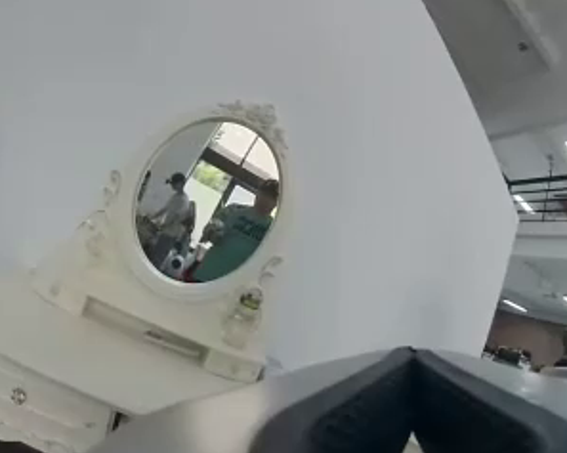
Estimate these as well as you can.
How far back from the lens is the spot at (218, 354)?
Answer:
Its depth is about 922 millimeters.
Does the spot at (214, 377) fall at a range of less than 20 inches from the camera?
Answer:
no
